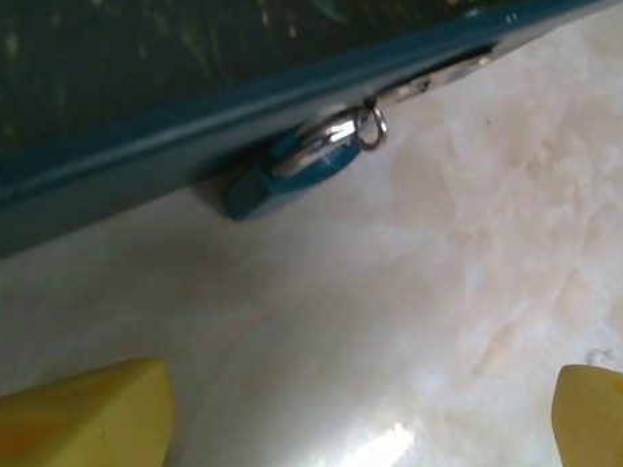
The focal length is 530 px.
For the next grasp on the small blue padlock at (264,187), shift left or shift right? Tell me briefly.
Left!

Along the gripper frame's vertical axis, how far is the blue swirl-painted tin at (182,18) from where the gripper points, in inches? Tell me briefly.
Nudge it 2.6 inches up.

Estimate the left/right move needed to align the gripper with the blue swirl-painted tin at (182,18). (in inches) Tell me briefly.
I'd say 0.6 inches left.

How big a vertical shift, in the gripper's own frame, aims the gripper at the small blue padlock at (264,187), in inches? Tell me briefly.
You need 1.2 inches up.

